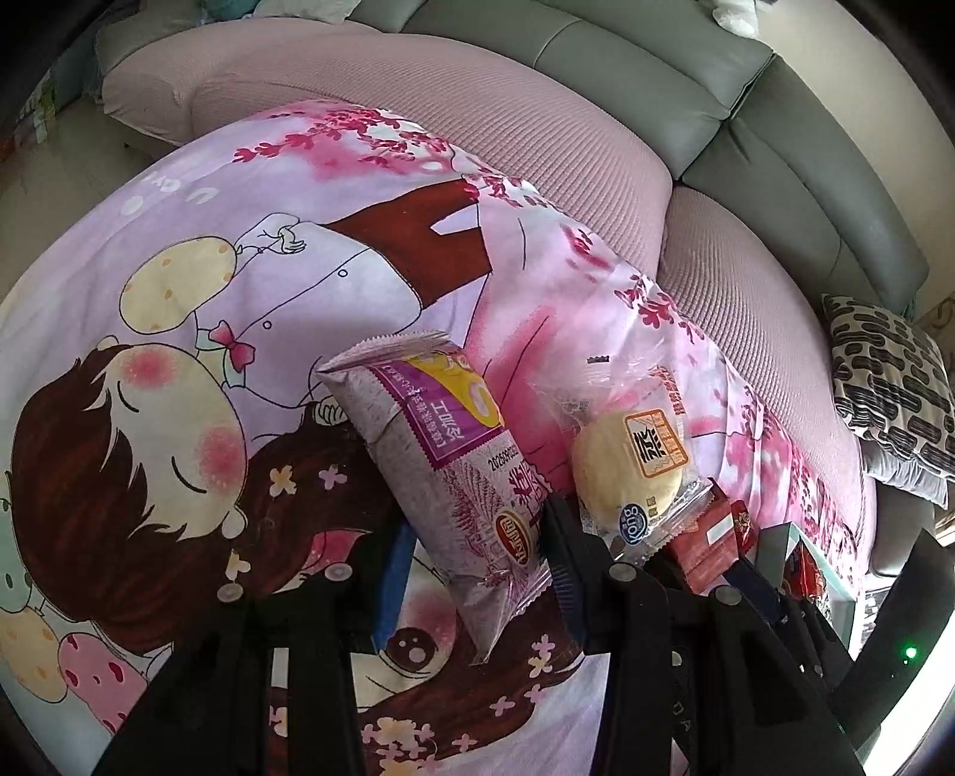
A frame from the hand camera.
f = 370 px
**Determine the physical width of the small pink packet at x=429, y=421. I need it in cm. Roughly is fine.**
4 centimeters

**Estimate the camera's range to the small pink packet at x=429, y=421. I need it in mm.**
99 millimeters

